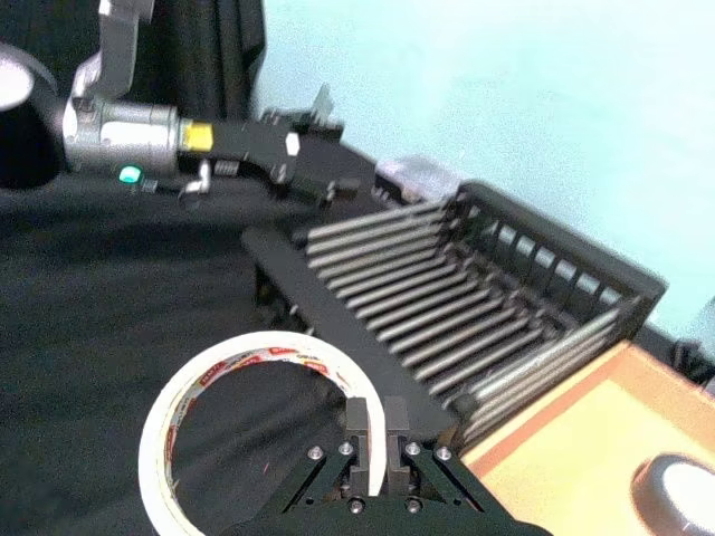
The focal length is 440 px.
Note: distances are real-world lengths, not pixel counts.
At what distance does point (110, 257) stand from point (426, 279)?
0.321m

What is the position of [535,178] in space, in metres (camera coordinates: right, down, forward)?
(0.206, -0.114, 0.515)

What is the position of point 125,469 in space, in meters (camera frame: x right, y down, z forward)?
(-0.144, 0.120, 0.267)

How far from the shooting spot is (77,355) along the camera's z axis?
13.20 inches

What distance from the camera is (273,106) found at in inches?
39.45

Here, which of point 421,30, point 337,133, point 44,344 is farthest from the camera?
point 421,30

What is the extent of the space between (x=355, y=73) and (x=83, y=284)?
1.772ft

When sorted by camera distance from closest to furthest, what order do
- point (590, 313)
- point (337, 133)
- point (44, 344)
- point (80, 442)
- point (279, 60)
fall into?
point (80, 442)
point (44, 344)
point (590, 313)
point (337, 133)
point (279, 60)

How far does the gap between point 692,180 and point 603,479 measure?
0.274m

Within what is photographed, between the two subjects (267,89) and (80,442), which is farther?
(267,89)

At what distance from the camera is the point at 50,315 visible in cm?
36.6

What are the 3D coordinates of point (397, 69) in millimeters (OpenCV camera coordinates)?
(55, -307, 655)

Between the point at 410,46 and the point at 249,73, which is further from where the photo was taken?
the point at 249,73

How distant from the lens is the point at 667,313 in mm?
433

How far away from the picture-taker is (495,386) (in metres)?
0.254

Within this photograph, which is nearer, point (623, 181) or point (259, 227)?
point (259, 227)

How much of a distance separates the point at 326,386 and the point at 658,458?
0.747 feet

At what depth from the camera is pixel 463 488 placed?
142 millimetres

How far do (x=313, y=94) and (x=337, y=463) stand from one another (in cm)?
82.5

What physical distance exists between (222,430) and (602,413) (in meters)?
0.289

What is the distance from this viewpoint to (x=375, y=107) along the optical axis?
71.4 cm

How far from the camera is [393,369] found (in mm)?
243

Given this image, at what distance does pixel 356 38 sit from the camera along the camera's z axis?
27.99 inches
